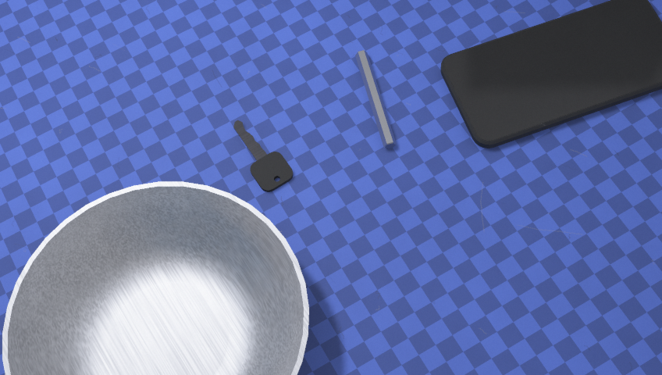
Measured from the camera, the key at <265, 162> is 60.0 centimetres away.
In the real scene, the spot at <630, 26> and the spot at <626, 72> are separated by 3.7 centimetres, point to point.
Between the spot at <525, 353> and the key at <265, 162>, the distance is 20.1 centimetres.
